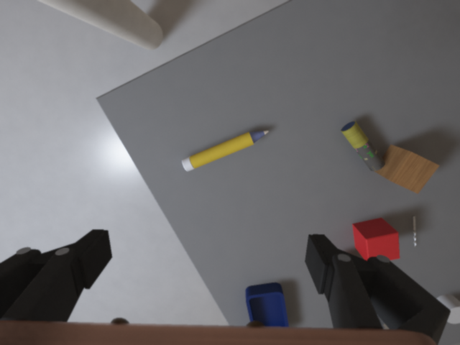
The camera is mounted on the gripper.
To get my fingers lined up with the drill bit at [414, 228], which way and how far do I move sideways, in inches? Right: 10.2 in.
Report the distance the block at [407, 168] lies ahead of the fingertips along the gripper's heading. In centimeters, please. Around 16.2 cm.
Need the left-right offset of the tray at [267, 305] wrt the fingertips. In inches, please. Right: 2.6 in.
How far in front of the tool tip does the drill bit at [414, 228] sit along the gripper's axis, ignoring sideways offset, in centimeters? Around 19.6 cm.
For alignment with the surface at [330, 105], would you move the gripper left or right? Right.
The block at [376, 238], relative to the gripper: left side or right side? Right.
